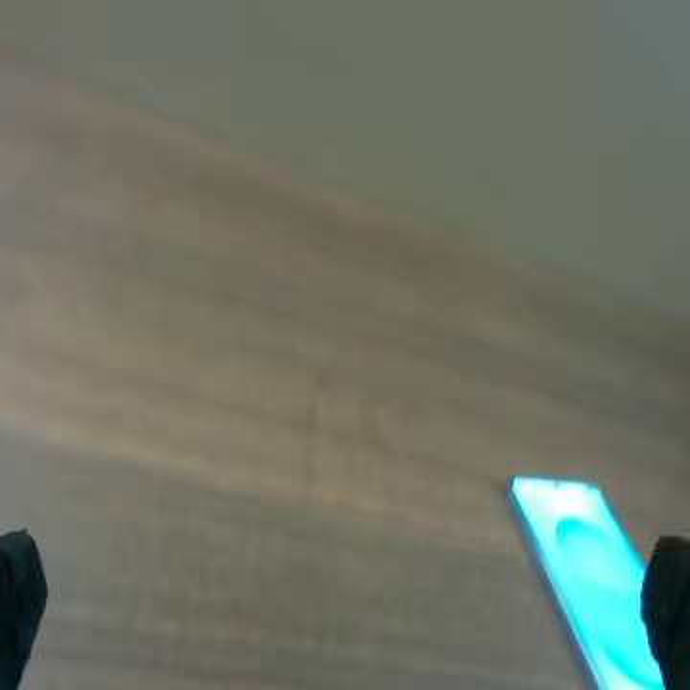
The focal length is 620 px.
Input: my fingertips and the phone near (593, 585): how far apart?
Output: Looks like 0.27m.
